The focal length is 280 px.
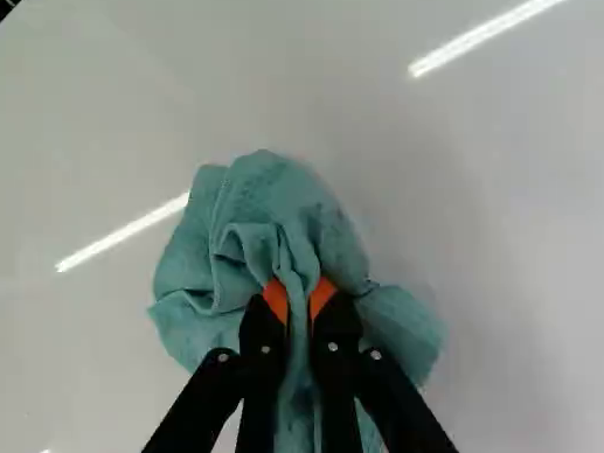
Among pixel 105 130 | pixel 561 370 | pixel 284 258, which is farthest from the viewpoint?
pixel 105 130

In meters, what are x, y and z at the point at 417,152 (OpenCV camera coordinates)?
(0.078, -0.050, 0.193)

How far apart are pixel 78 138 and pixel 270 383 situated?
29.2 centimetres

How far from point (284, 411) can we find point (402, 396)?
2.27 inches

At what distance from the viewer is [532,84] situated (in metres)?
0.18

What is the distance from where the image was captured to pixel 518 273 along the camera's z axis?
17.8 cm

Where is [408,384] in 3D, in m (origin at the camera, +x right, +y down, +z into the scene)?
(0.042, 0.063, 0.109)

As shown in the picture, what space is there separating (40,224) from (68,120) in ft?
0.35

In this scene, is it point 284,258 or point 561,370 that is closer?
point 284,258

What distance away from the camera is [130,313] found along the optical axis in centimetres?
24.6

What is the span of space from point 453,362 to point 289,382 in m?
0.13

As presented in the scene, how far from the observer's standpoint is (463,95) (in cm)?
18.7

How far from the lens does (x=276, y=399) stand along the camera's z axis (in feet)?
0.35

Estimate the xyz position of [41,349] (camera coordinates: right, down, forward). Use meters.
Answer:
(-0.268, 0.127, 0.272)

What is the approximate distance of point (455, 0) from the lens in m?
0.19

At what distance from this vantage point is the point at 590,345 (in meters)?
0.17

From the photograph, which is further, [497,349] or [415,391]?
[497,349]

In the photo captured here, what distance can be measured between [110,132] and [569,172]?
1.158 ft

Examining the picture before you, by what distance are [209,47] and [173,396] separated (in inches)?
11.72

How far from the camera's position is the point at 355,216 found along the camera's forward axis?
20.2cm

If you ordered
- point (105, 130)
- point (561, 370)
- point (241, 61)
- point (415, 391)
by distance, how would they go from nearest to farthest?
point (415, 391) → point (561, 370) → point (241, 61) → point (105, 130)

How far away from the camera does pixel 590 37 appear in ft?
0.56

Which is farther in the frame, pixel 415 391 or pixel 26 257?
pixel 26 257
